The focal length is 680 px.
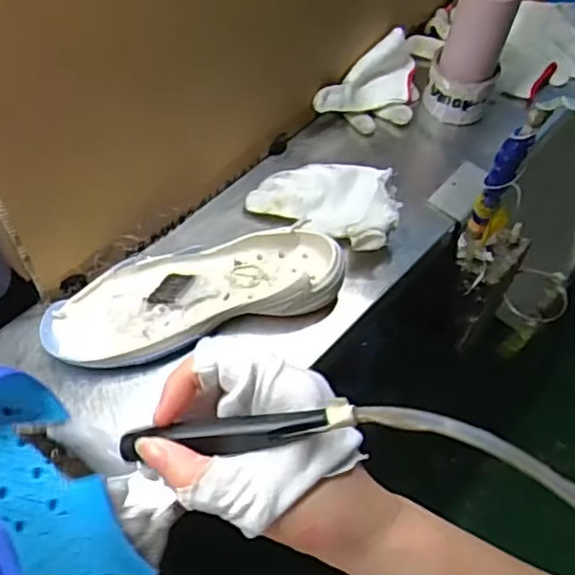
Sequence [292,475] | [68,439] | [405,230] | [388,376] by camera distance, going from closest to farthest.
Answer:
1. [292,475]
2. [68,439]
3. [405,230]
4. [388,376]

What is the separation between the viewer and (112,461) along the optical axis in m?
0.324

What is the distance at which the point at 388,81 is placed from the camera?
871 mm

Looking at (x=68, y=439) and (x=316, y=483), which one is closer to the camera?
(x=316, y=483)

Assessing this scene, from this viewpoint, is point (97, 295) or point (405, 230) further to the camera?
point (405, 230)

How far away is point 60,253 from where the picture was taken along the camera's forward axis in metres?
0.654

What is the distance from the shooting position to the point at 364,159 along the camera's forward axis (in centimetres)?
84.5

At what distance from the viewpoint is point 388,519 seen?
11.93 inches

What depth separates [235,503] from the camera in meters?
0.288

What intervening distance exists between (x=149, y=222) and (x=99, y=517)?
1.249 feet

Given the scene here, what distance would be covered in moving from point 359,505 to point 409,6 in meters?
0.762

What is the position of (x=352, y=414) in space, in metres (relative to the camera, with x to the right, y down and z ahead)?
(0.027, 0.053, 0.283)

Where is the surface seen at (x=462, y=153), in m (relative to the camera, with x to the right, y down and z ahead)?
(0.244, -0.186, 0.947)

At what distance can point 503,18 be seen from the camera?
76.6cm

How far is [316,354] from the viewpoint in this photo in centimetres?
64.9

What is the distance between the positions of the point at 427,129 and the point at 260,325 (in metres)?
0.389

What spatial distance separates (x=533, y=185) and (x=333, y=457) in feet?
2.928

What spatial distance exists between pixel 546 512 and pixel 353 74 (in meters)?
1.229

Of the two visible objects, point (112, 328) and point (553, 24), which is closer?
point (112, 328)

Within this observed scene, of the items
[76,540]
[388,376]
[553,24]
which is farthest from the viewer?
[388,376]

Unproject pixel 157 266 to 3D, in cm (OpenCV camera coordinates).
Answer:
(-12.7, -2.0, 67.1)

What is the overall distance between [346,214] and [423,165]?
0.717ft

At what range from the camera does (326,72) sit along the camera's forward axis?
0.807 m
